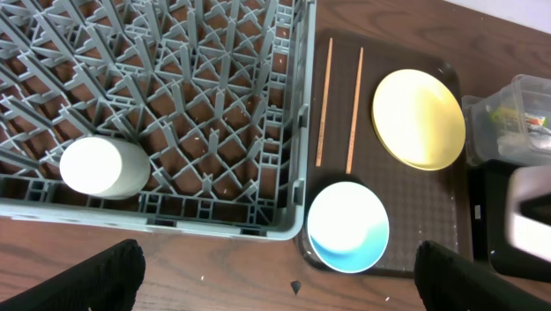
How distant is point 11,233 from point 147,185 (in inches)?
6.39

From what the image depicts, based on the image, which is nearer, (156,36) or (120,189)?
(120,189)

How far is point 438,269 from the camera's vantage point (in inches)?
3.25

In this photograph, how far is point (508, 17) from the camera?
63.5 cm

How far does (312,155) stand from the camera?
0.45 meters

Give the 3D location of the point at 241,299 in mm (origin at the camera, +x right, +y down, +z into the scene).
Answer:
(-46, 190, 379)

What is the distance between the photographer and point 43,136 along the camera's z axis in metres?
0.37

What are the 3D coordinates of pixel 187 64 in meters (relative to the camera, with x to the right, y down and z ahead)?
(-0.118, -0.122, 0.383)

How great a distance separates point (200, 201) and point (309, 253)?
0.17 meters

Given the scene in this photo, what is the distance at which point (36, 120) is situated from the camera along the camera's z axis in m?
0.36

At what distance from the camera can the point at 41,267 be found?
1.107ft

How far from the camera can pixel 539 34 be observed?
0.65 m

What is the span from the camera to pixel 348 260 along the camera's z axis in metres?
0.40

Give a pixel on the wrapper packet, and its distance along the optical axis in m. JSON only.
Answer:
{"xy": [522, 121], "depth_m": 0.435}

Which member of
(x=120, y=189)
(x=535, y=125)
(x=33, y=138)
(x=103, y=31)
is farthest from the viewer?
(x=535, y=125)

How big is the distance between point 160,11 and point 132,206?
0.29m

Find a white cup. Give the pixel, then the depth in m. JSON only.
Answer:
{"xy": [93, 167], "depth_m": 0.282}

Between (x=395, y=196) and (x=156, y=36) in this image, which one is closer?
(x=156, y=36)

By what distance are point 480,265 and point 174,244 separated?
0.47m
